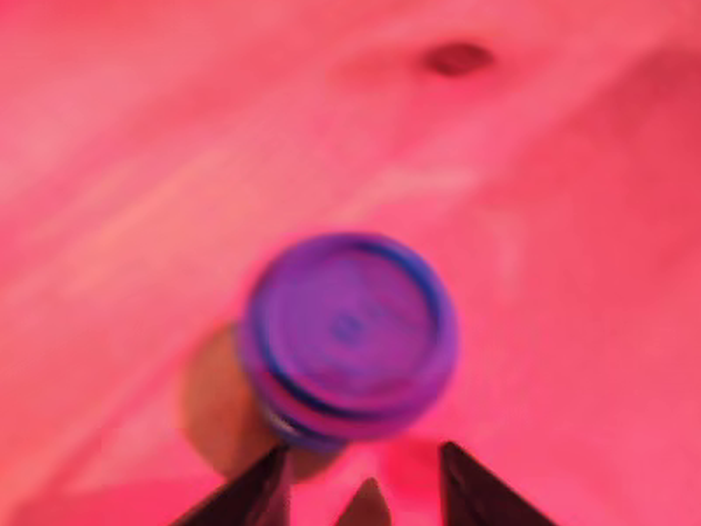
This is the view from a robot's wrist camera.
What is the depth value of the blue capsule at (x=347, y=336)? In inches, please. I'd say 4.8 inches.
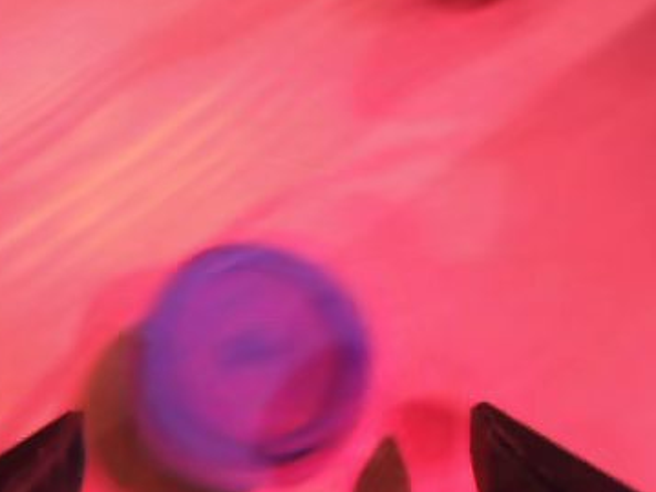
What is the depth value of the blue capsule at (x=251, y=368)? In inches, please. I'd say 4.4 inches.
